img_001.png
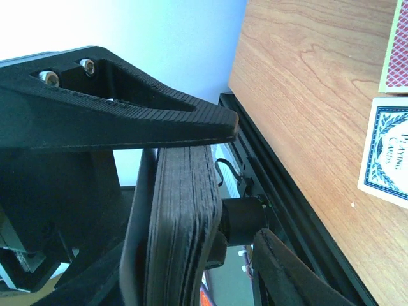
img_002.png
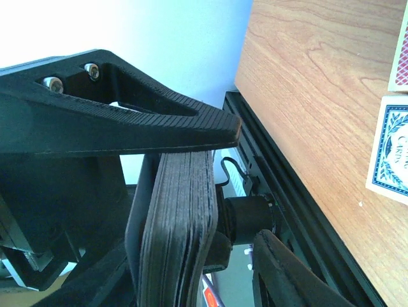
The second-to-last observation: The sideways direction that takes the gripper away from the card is left.
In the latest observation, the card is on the right.
